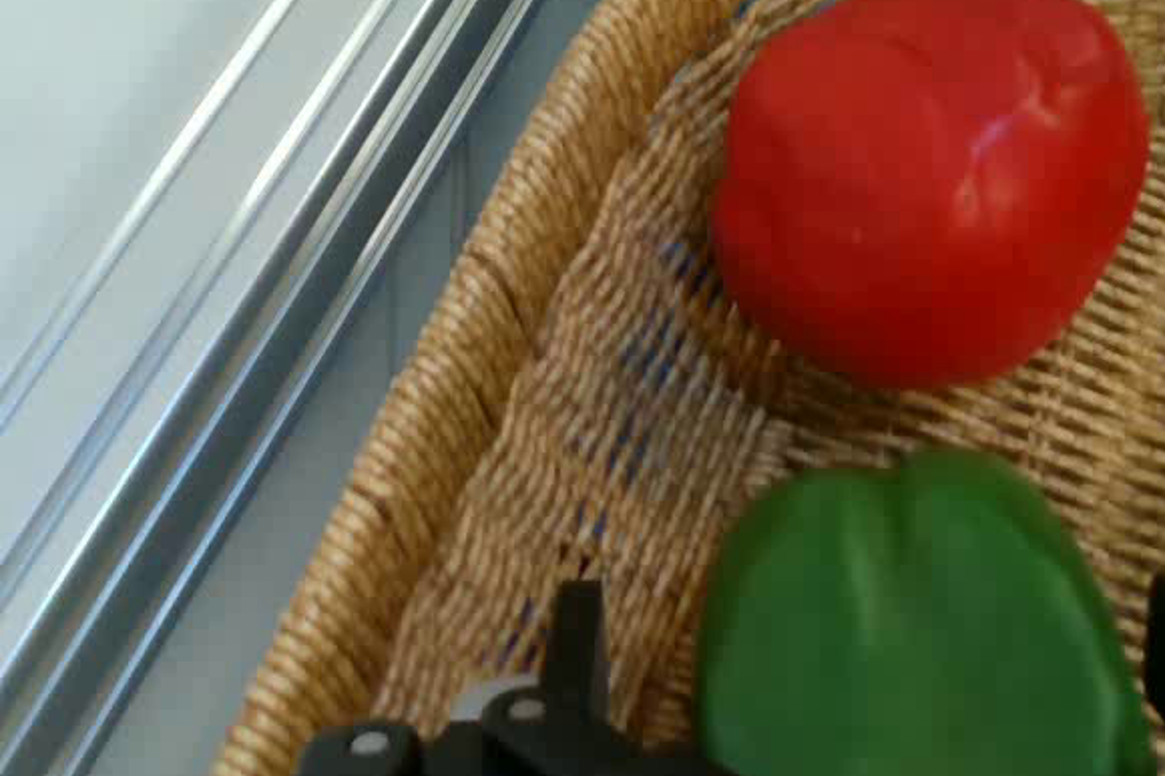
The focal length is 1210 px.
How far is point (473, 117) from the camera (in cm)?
36.9
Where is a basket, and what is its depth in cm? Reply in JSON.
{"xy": [464, 505], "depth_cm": 20.5}
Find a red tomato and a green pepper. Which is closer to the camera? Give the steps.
Red tomato: pixel (928, 171), depth ~ 19.8 cm
Green pepper: pixel (914, 648), depth ~ 16.9 cm
Depths: 16.9 < 19.8
Answer: green pepper
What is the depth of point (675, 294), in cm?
24.5
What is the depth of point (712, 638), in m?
0.181
